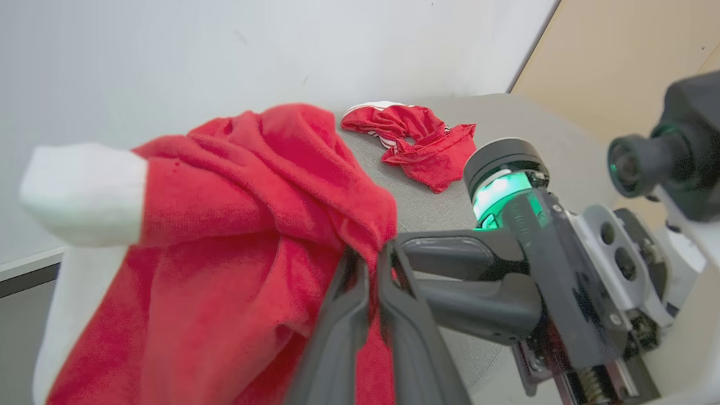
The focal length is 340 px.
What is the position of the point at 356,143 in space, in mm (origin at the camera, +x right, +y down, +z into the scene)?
(-7, -104, 603)

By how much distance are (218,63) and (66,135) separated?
0.261 metres

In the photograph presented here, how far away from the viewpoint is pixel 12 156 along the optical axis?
466mm

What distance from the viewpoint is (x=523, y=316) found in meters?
0.112

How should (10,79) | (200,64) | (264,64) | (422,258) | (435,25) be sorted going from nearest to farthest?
(422,258), (10,79), (200,64), (264,64), (435,25)

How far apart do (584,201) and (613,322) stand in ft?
2.107

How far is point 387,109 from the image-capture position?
61.2 cm

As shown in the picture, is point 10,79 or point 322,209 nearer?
point 322,209

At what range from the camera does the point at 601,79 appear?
1092 mm

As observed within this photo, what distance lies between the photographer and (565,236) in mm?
121

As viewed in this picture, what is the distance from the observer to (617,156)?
92 millimetres

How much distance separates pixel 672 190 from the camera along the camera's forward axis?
87 mm

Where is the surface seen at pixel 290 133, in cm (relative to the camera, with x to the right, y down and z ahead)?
(-2.1, -2.1, 10.5)

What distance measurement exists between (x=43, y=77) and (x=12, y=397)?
457mm

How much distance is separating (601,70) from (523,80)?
285 millimetres

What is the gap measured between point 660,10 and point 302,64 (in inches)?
40.61

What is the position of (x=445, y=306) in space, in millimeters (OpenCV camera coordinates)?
(29, 35, 112)

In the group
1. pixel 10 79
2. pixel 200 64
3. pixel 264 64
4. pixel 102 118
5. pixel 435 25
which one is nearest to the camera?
pixel 10 79

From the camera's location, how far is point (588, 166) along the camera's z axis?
766mm

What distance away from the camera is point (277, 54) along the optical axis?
674mm

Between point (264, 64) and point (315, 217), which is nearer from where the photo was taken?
point (315, 217)

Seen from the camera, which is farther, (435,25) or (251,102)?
(435,25)

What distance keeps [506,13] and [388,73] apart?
0.578 meters
